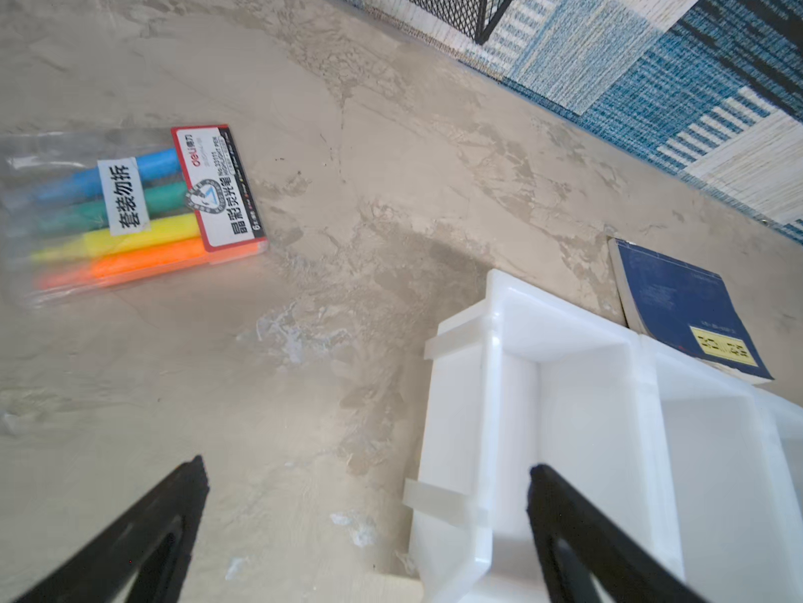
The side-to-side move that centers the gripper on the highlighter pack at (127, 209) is 14 cm left.
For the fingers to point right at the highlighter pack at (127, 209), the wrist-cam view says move up.
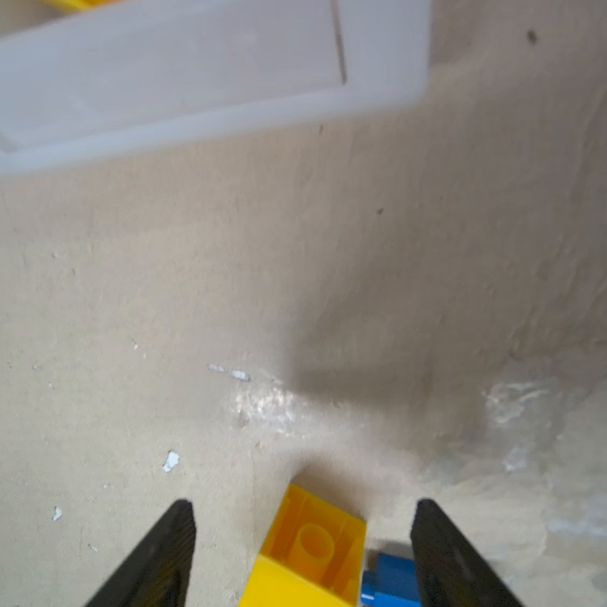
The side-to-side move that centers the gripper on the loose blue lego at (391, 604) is 3 cm right.
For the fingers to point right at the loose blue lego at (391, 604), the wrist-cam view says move down.
